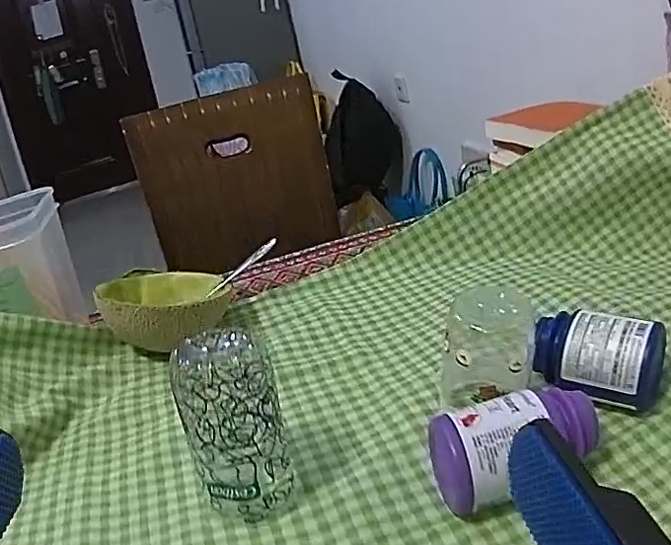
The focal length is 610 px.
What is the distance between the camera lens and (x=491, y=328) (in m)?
0.369

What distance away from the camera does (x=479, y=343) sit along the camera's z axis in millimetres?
370

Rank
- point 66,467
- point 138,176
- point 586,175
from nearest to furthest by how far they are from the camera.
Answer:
point 66,467 → point 586,175 → point 138,176

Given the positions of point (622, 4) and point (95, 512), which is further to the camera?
point (622, 4)

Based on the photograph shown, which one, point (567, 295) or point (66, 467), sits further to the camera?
point (567, 295)

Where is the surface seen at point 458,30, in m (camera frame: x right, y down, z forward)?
(0.346, -0.651, 1.537)

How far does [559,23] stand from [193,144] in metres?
0.805

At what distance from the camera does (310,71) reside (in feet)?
9.692

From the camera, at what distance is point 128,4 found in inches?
166.45

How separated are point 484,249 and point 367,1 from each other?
65.61 inches

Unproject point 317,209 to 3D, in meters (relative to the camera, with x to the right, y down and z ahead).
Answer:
(-0.037, -0.128, 1.237)

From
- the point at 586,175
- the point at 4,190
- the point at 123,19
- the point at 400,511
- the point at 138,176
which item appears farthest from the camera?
the point at 123,19

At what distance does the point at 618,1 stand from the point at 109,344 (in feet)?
3.332

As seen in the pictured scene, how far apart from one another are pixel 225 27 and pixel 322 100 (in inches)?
26.47

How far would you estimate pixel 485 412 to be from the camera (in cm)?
34.1

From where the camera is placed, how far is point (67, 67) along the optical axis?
4216mm

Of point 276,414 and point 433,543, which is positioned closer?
point 433,543

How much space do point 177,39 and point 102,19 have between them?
62.8 cm

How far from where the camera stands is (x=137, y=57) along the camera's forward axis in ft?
14.405

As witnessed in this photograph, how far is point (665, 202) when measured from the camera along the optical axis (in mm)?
581

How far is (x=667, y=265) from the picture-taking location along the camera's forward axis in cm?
56.0

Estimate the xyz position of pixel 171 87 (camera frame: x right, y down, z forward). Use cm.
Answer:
(-128.8, -147.8, 455.3)

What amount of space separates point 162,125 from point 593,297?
3.000 feet
